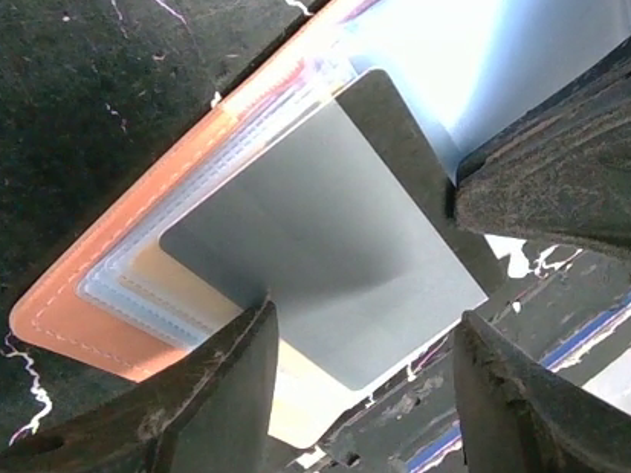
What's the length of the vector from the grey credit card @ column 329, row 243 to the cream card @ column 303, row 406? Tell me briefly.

Straight line: 0.065 m.

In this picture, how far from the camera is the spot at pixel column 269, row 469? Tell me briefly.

Maybe 0.222 m.

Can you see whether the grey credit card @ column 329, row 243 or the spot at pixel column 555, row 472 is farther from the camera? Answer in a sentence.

I think the grey credit card @ column 329, row 243.

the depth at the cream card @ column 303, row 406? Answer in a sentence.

It's 0.192 m away.

